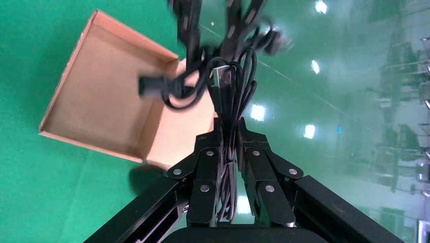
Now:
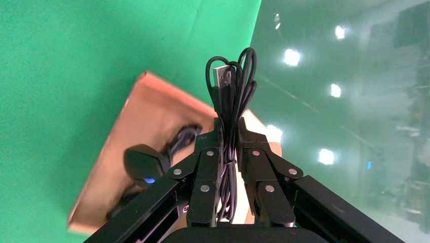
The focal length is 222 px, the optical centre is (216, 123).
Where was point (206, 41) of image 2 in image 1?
out of view
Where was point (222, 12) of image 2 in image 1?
out of view
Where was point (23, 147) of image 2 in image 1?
out of view
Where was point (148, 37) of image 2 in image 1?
out of view
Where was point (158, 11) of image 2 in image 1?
out of view
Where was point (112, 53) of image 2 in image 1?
out of view
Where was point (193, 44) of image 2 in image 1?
out of view
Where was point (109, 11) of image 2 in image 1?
out of view
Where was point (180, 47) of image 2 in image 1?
out of view
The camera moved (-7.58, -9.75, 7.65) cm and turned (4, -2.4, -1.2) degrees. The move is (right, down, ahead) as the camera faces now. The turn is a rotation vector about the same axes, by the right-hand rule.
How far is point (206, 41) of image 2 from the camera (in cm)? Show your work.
In image 1: out of view, so can't triangulate
Depth ≈ 47.2 cm
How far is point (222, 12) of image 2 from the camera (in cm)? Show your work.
In image 1: out of view, so can't triangulate
Depth ≈ 50.0 cm
